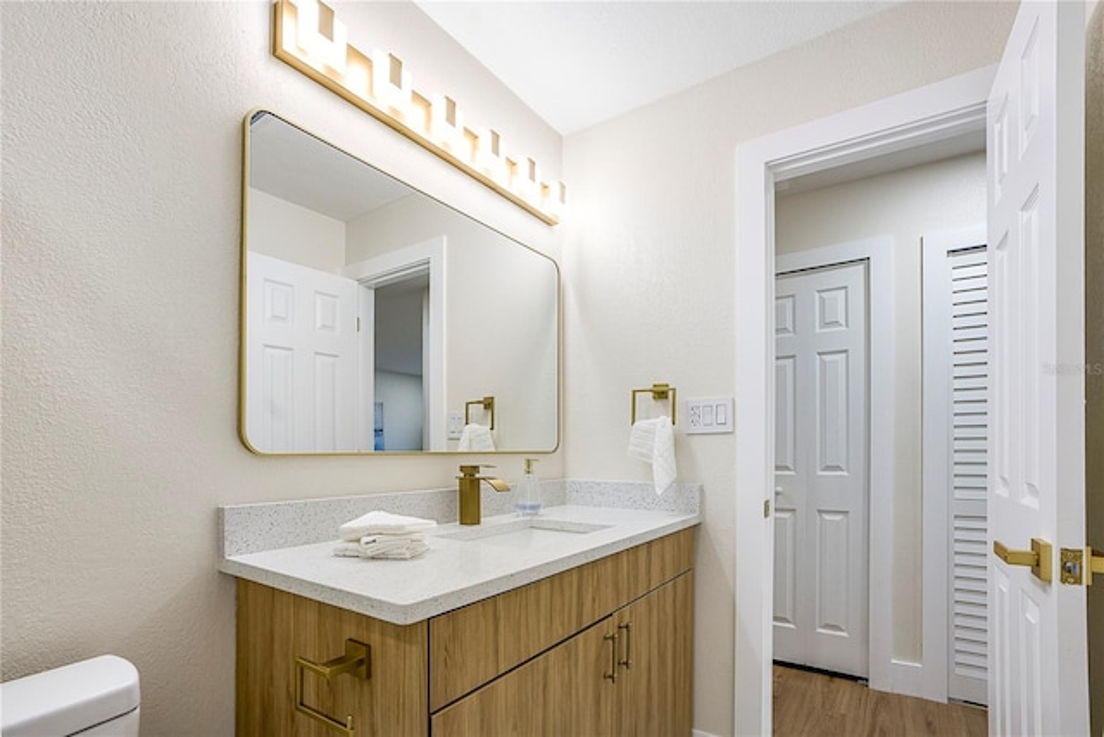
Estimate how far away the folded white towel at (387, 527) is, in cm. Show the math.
Endpoints: (338, 530), (434, 521)
True size ≈ 20.2 cm
Size in pixels = √((434 − 338)² + (530 − 521)²) = 96 px
Focal length ≈ 640 px
Distance = focal length × true size ÷ size in pixels = 640 × 20.2 ÷ 96 = 134.7 cm
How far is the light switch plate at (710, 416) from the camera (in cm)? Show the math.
Endpoints: (679, 421), (734, 421)
True size ≈ 17.9 cm
Size in pixels = 734 − 679 = 55 px
Distance = focal length × true size ÷ size in pixels = 640 × 17.9 ÷ 55 = 208.3 cm
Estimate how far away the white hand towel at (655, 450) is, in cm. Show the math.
Endpoints: (653, 418), (658, 495)
True size ≈ 25.5 cm
Size in pixels = √((658 − 653)² + (495 − 418)²) = 77 px
Distance = focal length × true size ÷ size in pixels = 640 × 25.5 ÷ 77 = 211.9 cm
